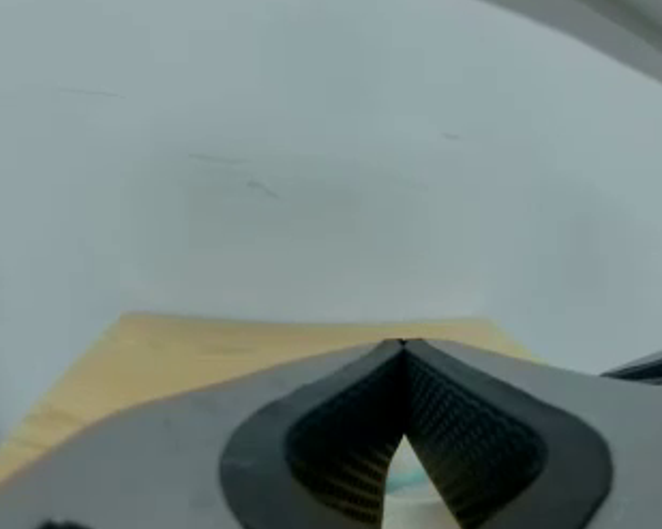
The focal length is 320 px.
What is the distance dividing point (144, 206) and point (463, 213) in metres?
0.519

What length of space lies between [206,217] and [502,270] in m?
0.529

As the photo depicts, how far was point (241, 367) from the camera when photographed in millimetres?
424

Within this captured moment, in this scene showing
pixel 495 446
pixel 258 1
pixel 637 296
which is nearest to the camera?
pixel 495 446

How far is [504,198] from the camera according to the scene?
533mm

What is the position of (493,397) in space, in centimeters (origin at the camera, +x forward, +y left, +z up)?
(6.8, -3.5, -3.2)

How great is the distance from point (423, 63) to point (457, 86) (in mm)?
75

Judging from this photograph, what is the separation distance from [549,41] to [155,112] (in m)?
0.736

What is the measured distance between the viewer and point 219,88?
0.427m

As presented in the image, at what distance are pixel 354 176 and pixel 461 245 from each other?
0.231 m

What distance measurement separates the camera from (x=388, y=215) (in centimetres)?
51.5

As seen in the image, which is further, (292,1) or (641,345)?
(641,345)

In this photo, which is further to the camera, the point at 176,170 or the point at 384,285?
the point at 384,285

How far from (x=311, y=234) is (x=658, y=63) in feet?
3.373

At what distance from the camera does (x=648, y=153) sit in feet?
1.825

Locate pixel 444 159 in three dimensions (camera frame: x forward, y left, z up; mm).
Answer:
(498, -189, 173)

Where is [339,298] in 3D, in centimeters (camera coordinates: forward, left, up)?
(54.6, -1.3, -5.7)

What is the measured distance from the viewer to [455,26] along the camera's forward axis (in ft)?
1.407

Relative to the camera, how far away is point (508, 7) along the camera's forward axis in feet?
1.384

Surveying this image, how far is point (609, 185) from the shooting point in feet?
1.843

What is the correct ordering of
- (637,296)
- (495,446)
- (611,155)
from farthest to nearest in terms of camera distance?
(637,296) > (611,155) > (495,446)

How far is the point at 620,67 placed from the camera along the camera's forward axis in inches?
18.86

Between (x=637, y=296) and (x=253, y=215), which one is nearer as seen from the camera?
(x=253, y=215)
